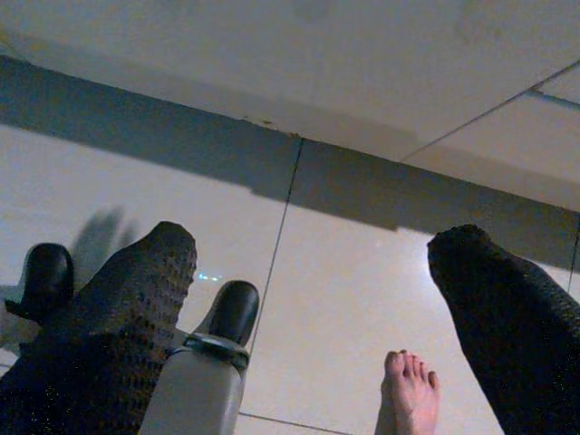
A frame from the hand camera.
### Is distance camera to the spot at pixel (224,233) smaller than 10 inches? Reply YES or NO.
NO

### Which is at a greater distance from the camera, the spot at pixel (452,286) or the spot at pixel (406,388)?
the spot at pixel (406,388)

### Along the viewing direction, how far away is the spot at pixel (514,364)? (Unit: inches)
2.7 inches

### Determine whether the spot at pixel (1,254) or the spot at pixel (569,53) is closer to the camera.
the spot at pixel (569,53)

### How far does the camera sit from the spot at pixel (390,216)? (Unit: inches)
25.6 inches

